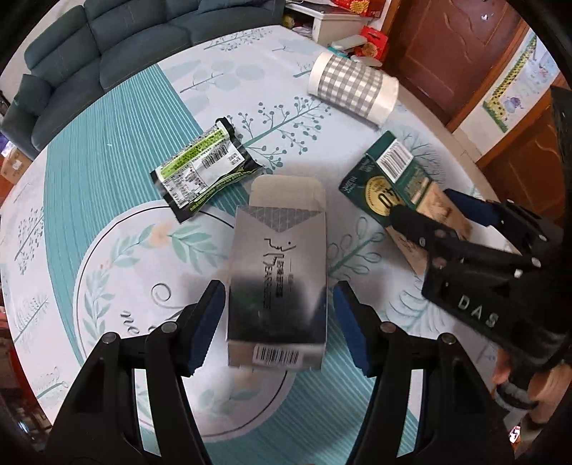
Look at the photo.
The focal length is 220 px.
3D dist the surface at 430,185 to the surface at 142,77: 14.1 inches
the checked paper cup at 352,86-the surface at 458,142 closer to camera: The checked paper cup at 352,86
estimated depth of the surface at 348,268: 5.8 inches
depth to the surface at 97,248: 5.3 inches
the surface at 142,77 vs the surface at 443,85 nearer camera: The surface at 142,77
